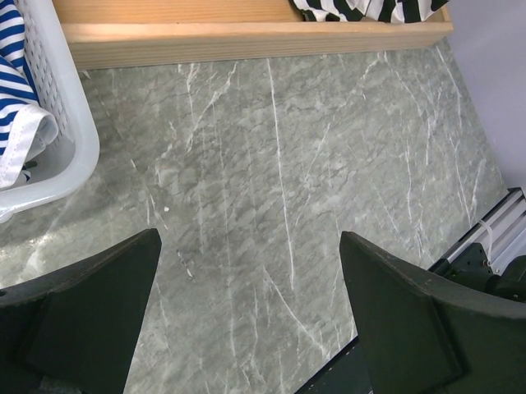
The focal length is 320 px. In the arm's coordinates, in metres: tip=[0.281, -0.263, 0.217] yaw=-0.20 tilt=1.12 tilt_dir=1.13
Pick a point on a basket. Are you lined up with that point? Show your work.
Basket: at (66, 163)
Spot straight below the gripper: (167, 247)
Error right in the picture ≈ -0.088 m
Error up in the picture ≈ 0.052 m
Picture right, in the arm's axes = (cos(yaw), sin(yaw)) = (cos(-0.20), sin(-0.20)) = (0.980, -0.199)
Picture up, in the arm's axes = (-sin(yaw), cos(yaw)) = (0.199, 0.980)
Move = error right · picture right + error up · picture up = -0.088 · (0.980, -0.199) + 0.052 · (0.199, 0.980) = (-0.076, 0.068) m
Goal = tip + move = (0.281, -0.263) + (-0.076, 0.068) = (0.205, -0.195) m
Length of the move = √((-0.076)² + 0.068²) = 0.102 m
Lined up (within 0.02 m)? 0.102 ≥ 0.02, so no
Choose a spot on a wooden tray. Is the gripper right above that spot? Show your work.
Wooden tray: at (110, 33)
Spot straight below the gripper: (167, 247)
Error right in the picture ≈ -0.071 m
Error up in the picture ≈ 0.181 m
Picture right, in the arm's axes = (cos(yaw), sin(yaw)) = (cos(-0.20), sin(-0.20)) = (0.980, -0.199)
Picture up, in the arm's axes = (-sin(yaw), cos(yaw)) = (0.199, 0.980)
Move = error right · picture right + error up · picture up = -0.071 · (0.980, -0.199) + 0.181 · (0.199, 0.980) = (-0.034, 0.192) m
Goal = tip + move = (0.281, -0.263) + (-0.034, 0.192) = (0.247, -0.071) m
Length of the move = √((-0.034)² + 0.192²) = 0.195 m
Lined up (within 0.02 m)? 0.195 ≥ 0.02, so no
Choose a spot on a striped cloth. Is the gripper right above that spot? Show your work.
Striped cloth: at (391, 11)
Spot straight below the gripper: (167, 247)
Error right in the picture ≈ 0.243 m
Error up in the picture ≈ 0.302 m
Picture right, in the arm's axes = (cos(yaw), sin(yaw)) = (cos(-0.20), sin(-0.20)) = (0.980, -0.199)
Picture up, in the arm's axes = (-sin(yaw), cos(yaw)) = (0.199, 0.980)
Move = error right · picture right + error up · picture up = 0.243 · (0.980, -0.199) + 0.302 · (0.199, 0.980) = (0.298, 0.248) m
Goal = tip + move = (0.281, -0.263) + (0.298, 0.248) = (0.579, -0.015) m
Length of the move = √(0.298² + 0.248²) = 0.388 m
Lined up (within 0.02 m)? 0.388 ≥ 0.02, so no
